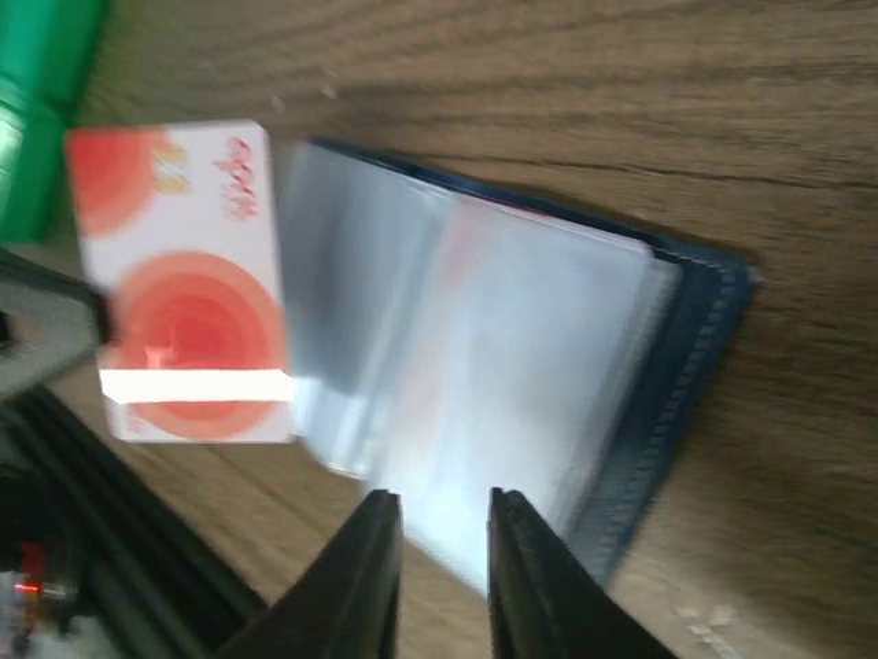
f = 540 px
<question>What direction, left or right, puts the gripper in line with the blue cover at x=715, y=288?
(A) right (B) left</question>
<answer>(A) right</answer>
<question>Robot self-check: advance 5 centimeters in gripper direction; still short of the blue cover?
(A) No (B) Yes</question>
<answer>(A) No</answer>
<question>In this camera frame, is the blue cover above or below where the gripper is pointing, i.e. should it move up or down?
(A) up (B) down</question>
<answer>(A) up</answer>
